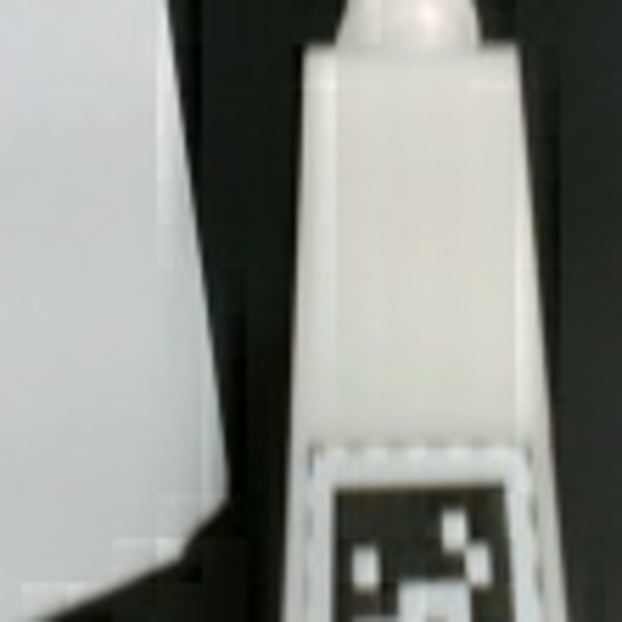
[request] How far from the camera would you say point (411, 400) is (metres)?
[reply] 0.105 metres
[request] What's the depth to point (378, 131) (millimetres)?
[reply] 121 millimetres
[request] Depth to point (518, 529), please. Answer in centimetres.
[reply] 9.7 centimetres
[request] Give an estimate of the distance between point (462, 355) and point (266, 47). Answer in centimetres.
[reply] 7.8 centimetres
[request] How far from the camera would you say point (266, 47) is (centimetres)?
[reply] 17.2 centimetres
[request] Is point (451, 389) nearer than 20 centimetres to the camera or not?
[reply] yep
